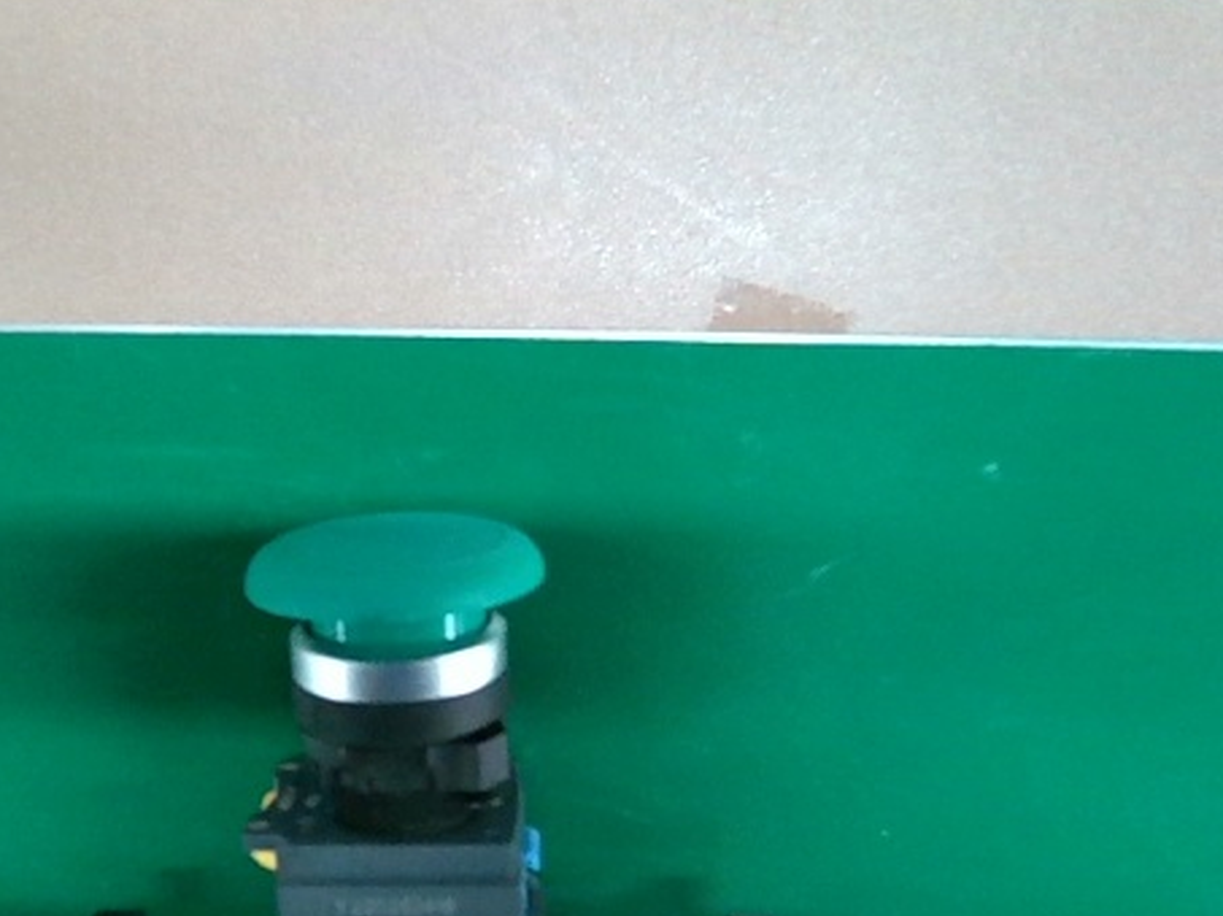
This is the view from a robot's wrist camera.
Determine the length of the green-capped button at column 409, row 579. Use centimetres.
I make the green-capped button at column 409, row 579 about 3.9 cm.
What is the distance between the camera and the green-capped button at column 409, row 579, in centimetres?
I'd estimate 13.5 cm.
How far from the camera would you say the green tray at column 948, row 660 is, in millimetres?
Maybe 154 mm.
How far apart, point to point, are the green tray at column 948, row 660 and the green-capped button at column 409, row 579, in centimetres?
Roughly 8.1 cm.
